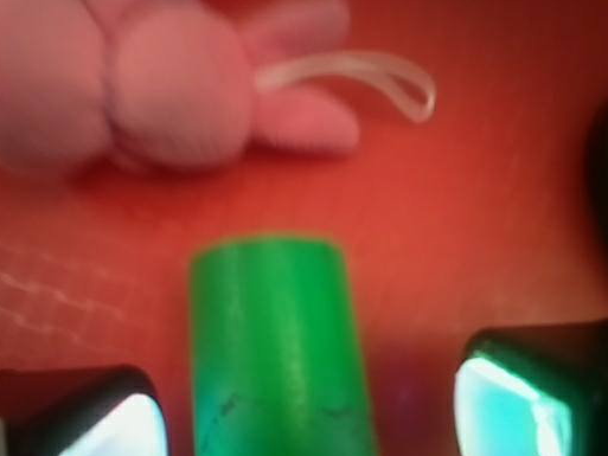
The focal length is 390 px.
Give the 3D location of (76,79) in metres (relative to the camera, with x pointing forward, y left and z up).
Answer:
(0.070, 0.041, 0.027)

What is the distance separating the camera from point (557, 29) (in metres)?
0.111

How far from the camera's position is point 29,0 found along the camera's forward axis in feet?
0.215

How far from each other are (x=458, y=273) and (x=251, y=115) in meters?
0.058

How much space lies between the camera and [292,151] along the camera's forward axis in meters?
0.100

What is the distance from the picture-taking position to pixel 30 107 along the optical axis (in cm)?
6.9

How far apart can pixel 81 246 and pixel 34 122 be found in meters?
0.033

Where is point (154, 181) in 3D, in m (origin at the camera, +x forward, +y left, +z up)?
(0.098, 0.037, 0.012)

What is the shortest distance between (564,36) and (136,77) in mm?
118

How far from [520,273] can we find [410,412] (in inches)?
1.59

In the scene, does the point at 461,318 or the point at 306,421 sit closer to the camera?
the point at 306,421

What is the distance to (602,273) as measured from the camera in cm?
8.5

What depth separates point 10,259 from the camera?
93 mm

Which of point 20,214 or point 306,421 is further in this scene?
point 20,214

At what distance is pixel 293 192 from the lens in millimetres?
96

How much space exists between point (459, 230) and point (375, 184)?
0.075 ft

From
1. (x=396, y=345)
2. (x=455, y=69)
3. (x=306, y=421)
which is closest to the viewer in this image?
(x=306, y=421)

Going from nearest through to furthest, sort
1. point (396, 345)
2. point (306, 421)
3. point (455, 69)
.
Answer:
1. point (306, 421)
2. point (396, 345)
3. point (455, 69)

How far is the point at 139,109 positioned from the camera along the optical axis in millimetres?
76

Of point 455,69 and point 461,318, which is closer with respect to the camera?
point 461,318

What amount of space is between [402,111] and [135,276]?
7.8 centimetres

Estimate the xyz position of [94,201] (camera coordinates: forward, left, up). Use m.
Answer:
(0.097, 0.052, 0.007)

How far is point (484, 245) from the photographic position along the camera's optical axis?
8.9 cm
